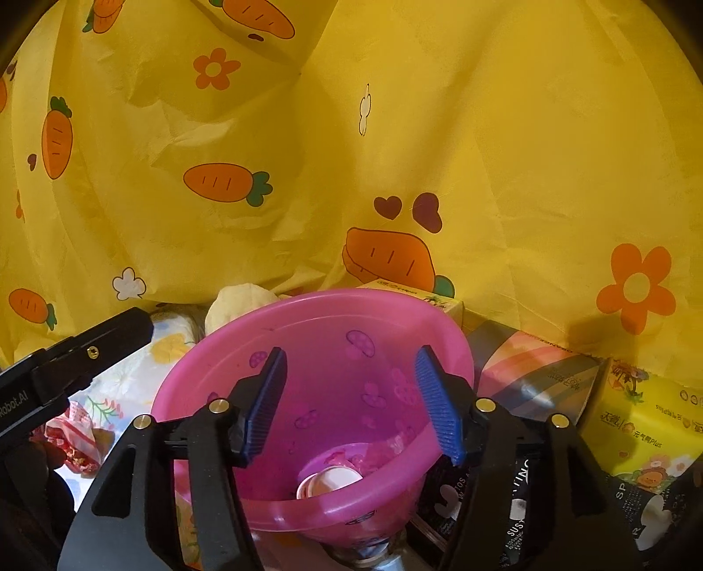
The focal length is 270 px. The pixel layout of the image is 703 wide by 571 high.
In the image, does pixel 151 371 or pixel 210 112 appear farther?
pixel 210 112

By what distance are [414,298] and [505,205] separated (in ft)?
0.425

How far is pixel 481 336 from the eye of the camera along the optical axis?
26.7 centimetres

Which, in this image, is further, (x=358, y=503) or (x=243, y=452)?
(x=358, y=503)

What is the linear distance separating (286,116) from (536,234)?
441mm

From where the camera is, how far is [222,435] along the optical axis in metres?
0.065

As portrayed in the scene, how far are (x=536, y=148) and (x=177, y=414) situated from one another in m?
0.362

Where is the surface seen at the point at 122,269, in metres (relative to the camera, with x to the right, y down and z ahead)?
(-0.380, -0.031, 0.337)

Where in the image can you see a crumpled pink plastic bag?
[378,455]

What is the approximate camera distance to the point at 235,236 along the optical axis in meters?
0.488

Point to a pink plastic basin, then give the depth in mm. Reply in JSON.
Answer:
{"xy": [246, 347], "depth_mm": 267}

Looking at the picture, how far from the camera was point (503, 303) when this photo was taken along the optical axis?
10.57 inches

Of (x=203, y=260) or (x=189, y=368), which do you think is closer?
(x=189, y=368)

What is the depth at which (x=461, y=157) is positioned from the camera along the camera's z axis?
0.782 feet

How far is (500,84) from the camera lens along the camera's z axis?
15.9cm

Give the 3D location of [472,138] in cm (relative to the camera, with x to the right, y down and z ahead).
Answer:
(12.0, -14.6, 21.6)

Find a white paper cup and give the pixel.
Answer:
[331, 480]

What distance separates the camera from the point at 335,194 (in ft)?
1.416

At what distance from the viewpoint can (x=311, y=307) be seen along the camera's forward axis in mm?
288

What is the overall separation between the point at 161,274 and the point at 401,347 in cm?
41.4
